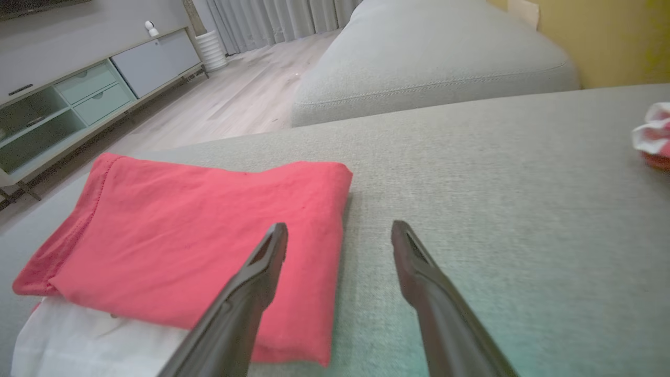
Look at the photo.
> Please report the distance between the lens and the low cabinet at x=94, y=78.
1682 millimetres.
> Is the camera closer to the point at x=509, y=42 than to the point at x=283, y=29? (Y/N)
Y
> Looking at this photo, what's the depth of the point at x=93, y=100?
Looks like 1683 millimetres.
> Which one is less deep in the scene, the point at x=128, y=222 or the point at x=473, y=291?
The point at x=473, y=291 is closer.
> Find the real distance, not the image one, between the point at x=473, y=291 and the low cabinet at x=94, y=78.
Straight line: 2496 millimetres.
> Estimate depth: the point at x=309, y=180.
Roughly 172 millimetres from the viewpoint.
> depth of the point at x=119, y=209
183 millimetres, roughly.
